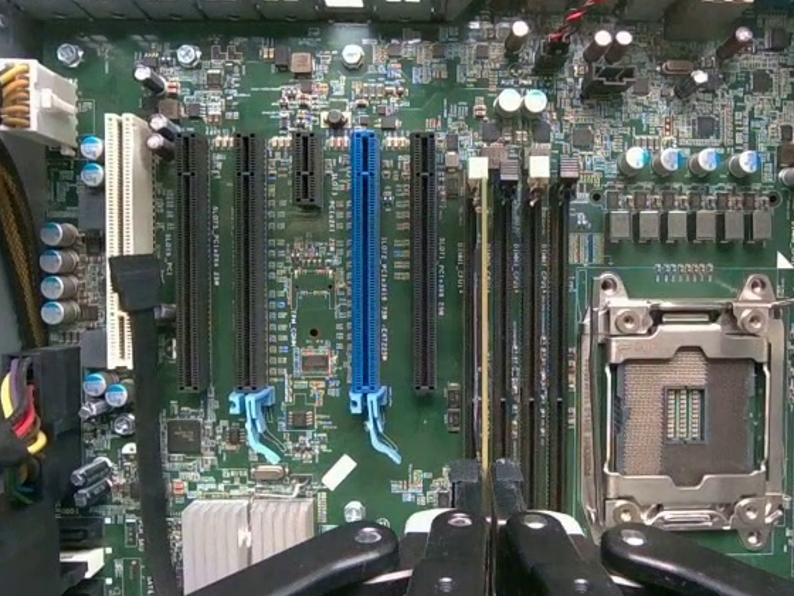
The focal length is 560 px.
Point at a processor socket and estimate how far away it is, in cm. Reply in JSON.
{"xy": [682, 378], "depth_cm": 20.3}
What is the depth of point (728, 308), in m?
0.202
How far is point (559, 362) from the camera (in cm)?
20.2
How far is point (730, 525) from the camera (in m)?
0.202
